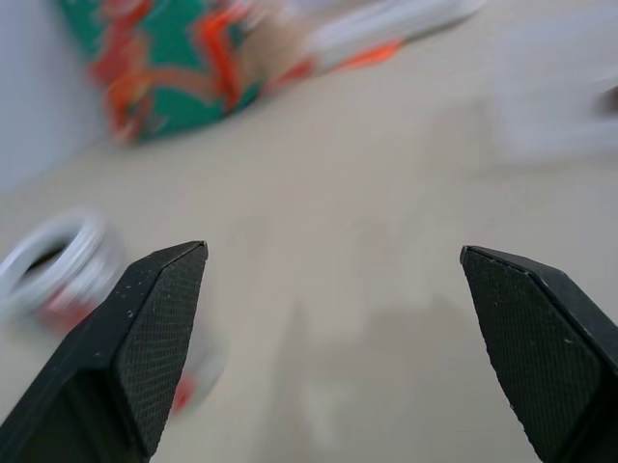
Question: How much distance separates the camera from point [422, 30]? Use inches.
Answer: about 17.8 inches

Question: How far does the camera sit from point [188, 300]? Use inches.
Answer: about 3.5 inches

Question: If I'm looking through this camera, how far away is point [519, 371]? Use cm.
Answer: about 7.6 centimeters

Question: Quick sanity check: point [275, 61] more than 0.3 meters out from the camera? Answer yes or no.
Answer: yes

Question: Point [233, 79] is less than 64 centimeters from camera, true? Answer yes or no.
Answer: yes

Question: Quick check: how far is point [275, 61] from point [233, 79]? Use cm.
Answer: about 6.0 centimeters

